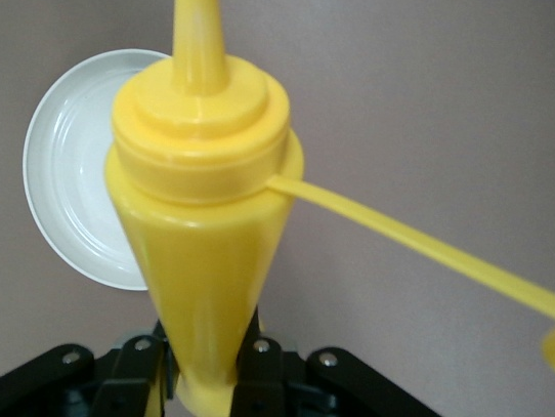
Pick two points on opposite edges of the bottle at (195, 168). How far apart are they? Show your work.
Physical size ~ 3.6 cm
Endpoints: (113, 143), (293, 199)
Apparent size = sqrt((293 - 113)**2 + (199 - 143)**2) = 189 px
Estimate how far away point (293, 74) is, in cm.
32.6
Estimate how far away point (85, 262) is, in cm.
34.3
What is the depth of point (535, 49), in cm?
29.4
